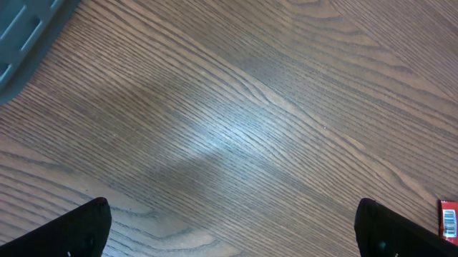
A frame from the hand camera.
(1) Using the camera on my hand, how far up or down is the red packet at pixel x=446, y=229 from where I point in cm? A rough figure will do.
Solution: down by 17
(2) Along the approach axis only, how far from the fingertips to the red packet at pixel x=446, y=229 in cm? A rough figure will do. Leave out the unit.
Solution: 14
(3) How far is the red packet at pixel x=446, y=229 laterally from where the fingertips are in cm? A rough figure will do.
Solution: right by 27
